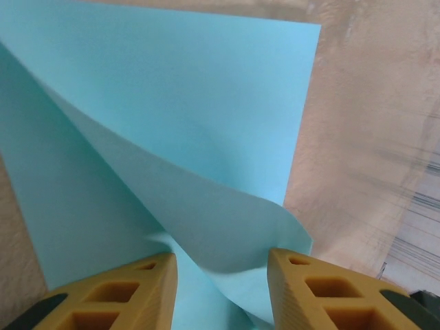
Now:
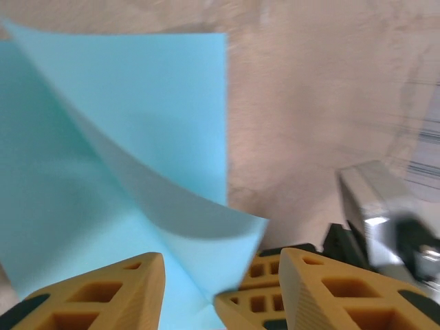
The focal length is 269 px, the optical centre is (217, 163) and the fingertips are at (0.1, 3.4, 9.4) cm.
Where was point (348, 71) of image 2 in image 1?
[394, 98]
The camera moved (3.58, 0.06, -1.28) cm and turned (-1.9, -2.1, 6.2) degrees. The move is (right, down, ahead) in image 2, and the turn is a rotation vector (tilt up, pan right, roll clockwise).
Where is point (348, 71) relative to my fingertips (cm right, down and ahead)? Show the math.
Same point in image 1: (394, 98)
Lens distortion: small
Corrected for the turn = (394, 98) rotated by (1.9, 2.1, -6.2) degrees = (401, 67)
Disparity in x = 401 - 348 = 53 px
Pixels from centre = 401 - 217 = 184 px
Depth = (focal length * move right - pixels from centre * move ahead) / disparity = (269 * 3.58 - 184 * (-1.28)) / 53 = (963.02 - (-235.52)) / 53 = 1198.54 / 53 = 22.6 cm
Right of the camera ≈ 11.2 cm
Down from the camera ≈ -7.8 cm
Offset = (right, down, depth) - fingertips = (11.2, -7.8, 22.6) - (0.1, 3.4, 9.4) = (11.1, -11.2, 13.2) cm
Between the fingers? no
